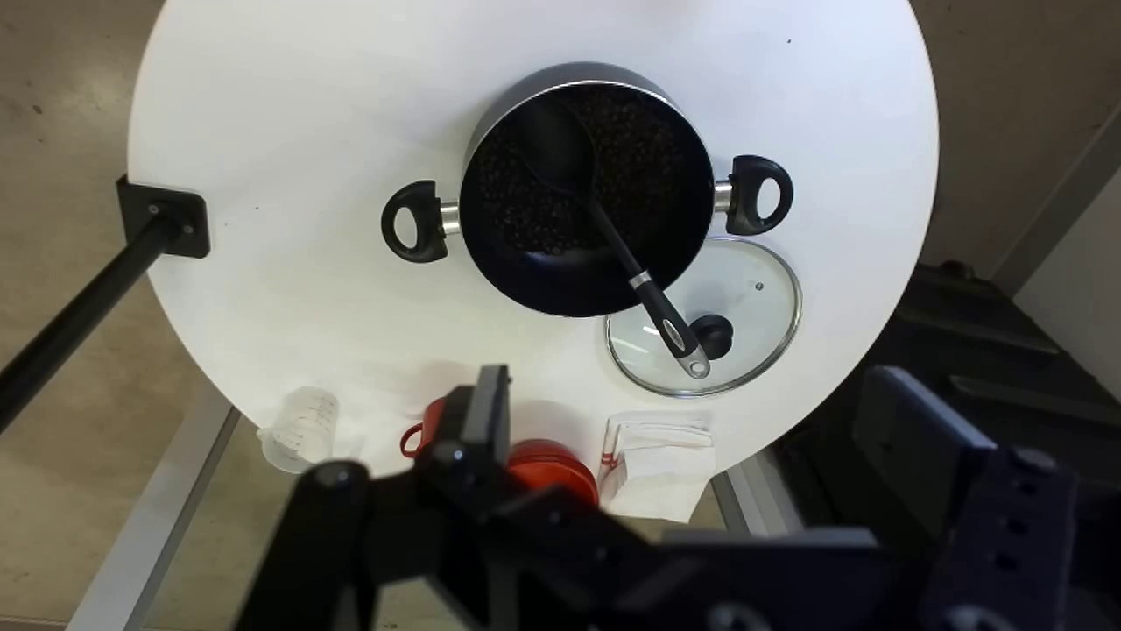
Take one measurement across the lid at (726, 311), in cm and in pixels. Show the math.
Actual size ≈ 24.2 cm
Endpoints: (635, 383), (786, 265)
Size in pixels = √((786 − 635)² + (383 − 265)²) = 192 px
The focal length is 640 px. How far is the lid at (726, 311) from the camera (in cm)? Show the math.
Depth = focal length × actual size ÷ size in pixels = 640 × 24.2 ÷ 192 = 80.7 cm
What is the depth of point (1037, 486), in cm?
10.8
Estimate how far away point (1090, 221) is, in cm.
149.3
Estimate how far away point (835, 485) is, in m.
1.205
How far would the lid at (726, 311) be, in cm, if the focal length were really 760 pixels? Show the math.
Depth = focal length × actual size ÷ size in pixels = 760 × 24.2 ÷ 192 = 95.8 cm
